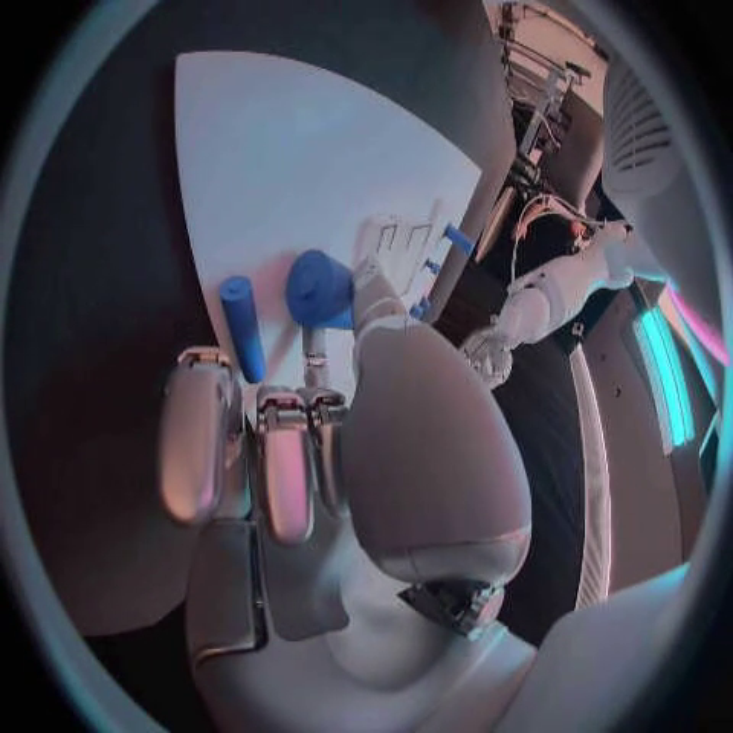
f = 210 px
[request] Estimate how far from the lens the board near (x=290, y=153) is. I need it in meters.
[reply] ~0.07 m.
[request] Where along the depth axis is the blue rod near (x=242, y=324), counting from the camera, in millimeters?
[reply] ~80 mm.
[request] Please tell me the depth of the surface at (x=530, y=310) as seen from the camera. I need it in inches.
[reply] ~12 in.
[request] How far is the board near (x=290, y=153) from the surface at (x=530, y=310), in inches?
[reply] ~17 in.
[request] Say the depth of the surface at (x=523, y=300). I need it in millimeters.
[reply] ~314 mm.
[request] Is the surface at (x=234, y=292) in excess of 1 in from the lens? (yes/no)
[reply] Yes.
